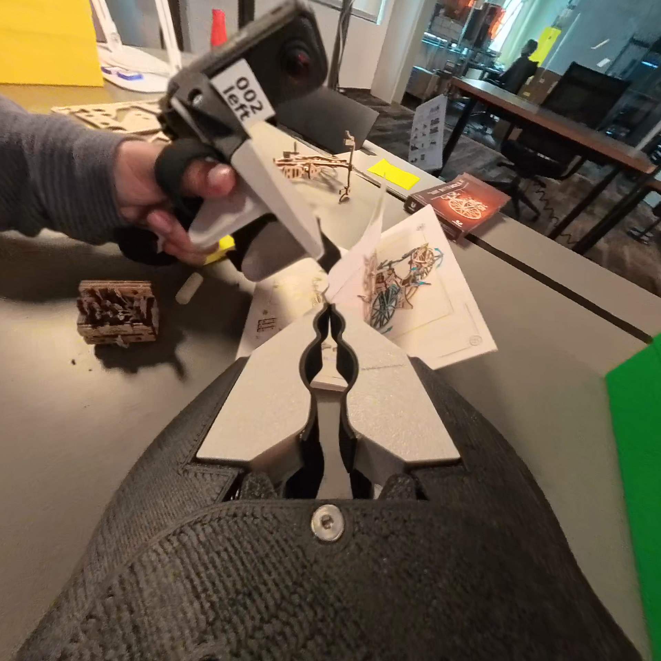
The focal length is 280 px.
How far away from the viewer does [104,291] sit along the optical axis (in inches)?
6.26

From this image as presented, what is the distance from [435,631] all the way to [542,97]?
6568 millimetres

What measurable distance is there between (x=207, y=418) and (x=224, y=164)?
12.9cm

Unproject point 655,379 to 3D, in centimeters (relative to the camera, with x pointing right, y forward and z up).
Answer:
(25.3, 21.6, -3.8)

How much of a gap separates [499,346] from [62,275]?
35.8 cm

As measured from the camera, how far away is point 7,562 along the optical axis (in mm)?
107

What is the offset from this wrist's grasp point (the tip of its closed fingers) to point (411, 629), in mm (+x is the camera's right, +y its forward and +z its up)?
(12, -114, -55)

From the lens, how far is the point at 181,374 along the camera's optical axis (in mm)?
171

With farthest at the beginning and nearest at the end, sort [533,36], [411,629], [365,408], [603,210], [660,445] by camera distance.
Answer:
[533,36] > [603,210] > [660,445] > [365,408] > [411,629]

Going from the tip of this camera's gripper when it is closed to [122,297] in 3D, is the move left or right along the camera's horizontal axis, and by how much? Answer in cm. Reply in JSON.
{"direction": "left", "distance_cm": 12.2}

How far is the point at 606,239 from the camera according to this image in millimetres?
2798

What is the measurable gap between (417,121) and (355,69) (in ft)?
9.572

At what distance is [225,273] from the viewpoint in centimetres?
23.5

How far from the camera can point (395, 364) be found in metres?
0.093

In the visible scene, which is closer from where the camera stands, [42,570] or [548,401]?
[42,570]

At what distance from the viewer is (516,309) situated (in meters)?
0.310

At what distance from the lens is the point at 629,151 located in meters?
1.626

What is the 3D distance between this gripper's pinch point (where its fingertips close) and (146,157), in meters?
0.138

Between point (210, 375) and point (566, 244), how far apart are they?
3.185 m

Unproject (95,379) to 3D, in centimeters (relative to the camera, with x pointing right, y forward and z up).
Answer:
(-13.3, 15.7, -2.8)

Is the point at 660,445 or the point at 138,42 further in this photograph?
the point at 138,42

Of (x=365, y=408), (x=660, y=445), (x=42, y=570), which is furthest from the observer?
(x=660, y=445)

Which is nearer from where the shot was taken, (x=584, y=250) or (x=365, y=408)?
(x=365, y=408)

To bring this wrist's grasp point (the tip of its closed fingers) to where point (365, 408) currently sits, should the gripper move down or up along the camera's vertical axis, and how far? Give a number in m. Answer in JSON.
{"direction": "down", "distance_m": 0.035}

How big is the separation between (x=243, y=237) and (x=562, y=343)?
329 millimetres

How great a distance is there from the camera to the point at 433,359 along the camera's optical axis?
0.544 ft

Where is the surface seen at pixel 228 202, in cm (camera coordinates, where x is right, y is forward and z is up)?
(-5.2, 14.2, 6.6)
